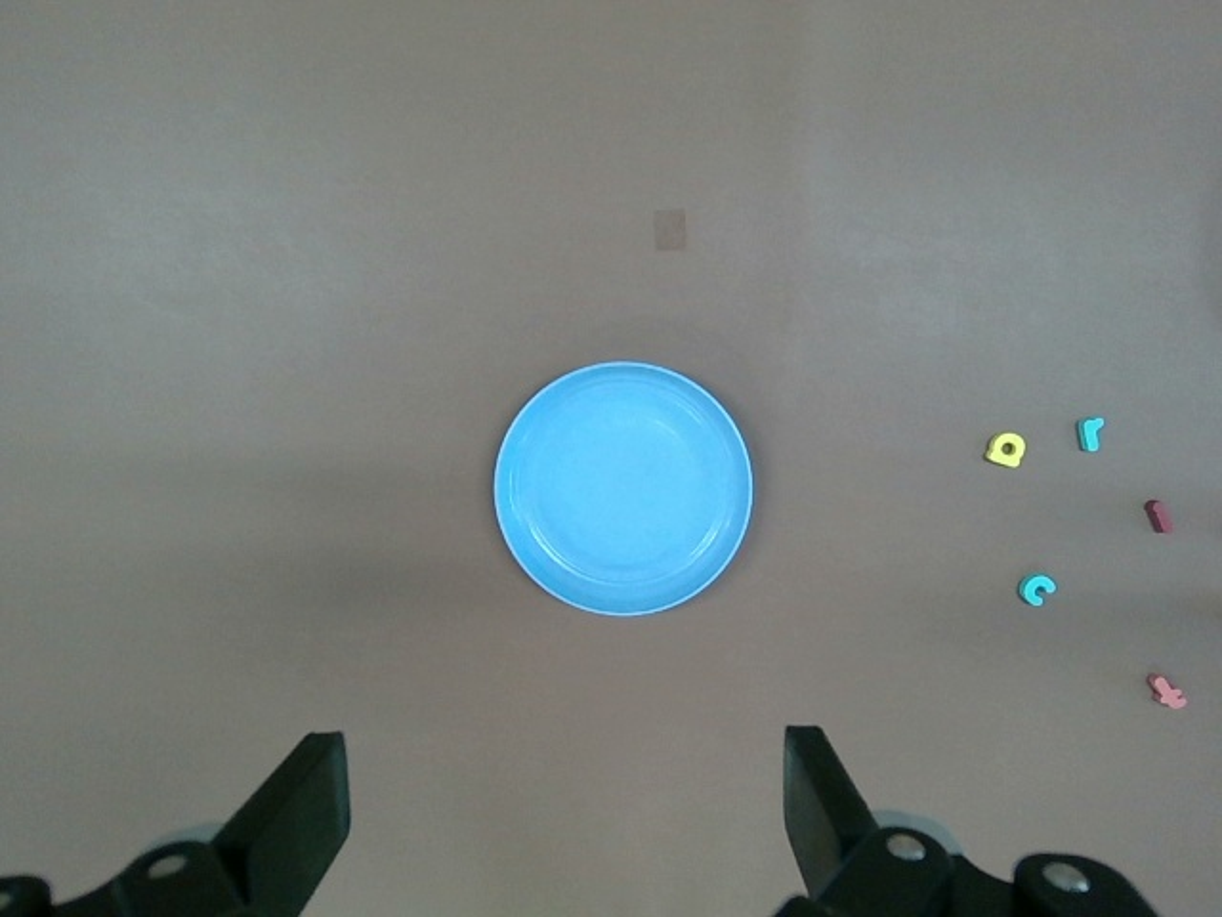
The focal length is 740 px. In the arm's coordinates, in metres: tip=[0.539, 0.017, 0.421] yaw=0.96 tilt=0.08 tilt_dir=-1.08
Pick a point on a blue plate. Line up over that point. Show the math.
Blue plate: pixel (621, 488)
Where the gripper would land: (623, 460)
Gap right in the picture ≈ -0.002 m
Gap up in the picture ≈ -0.021 m
Picture right, in the arm's axes = (cos(yaw), sin(yaw)) = (cos(0.96), sin(0.96)) = (0.574, 0.819)
Picture up, in the arm's axes = (-sin(yaw), cos(yaw)) = (-0.819, 0.574)
Move = gap right · picture right + gap up · picture up = -0.002 · (0.574, 0.819) + (-0.021) · (-0.819, 0.574) = (0.016, -0.014) m
New position = tip + move = (0.539, 0.017) + (0.016, -0.014) = (0.555, 0.003) m
Length of the move = √(0.016² + (-0.014)²) = 0.021 m
Lined up to begin with (within 0.02 m)? 0.021 ≥ 0.02, so no
